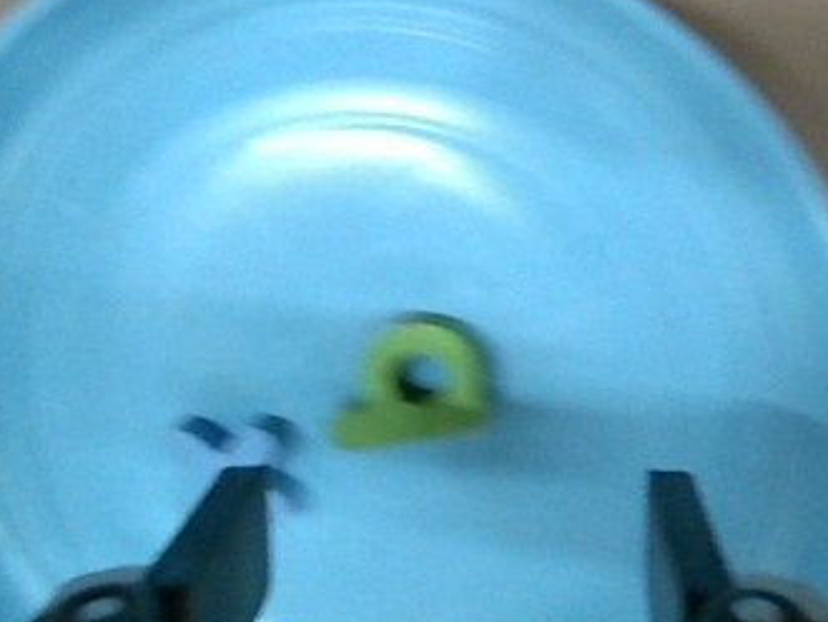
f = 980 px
Q1. Interpolating halfway from the yellow-green letter located at (417,387) toward the small dark blue letter located at (237,440), is the new point to the left or right of where you started?
A1. Left.

Q2. If we keep only the pixel columns to the left of the small dark blue letter located at (237,440)'s center, is the yellow-green letter located at (417,387)'s center kept?
A2. No.

